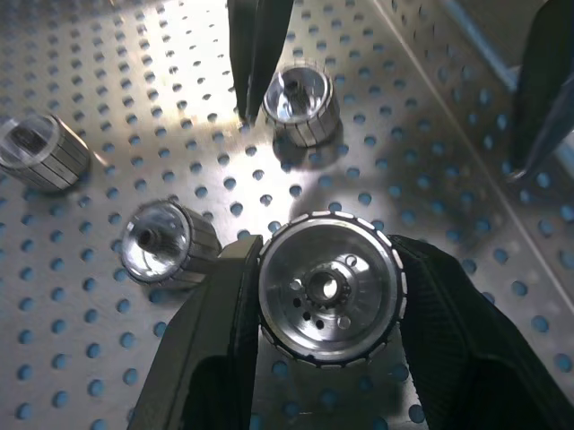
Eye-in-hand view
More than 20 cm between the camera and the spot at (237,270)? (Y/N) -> N
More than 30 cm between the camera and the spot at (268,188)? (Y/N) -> N
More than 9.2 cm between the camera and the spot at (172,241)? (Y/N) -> Y
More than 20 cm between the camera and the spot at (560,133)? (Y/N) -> N
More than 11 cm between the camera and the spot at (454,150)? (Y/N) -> Y
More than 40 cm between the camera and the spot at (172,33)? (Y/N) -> N
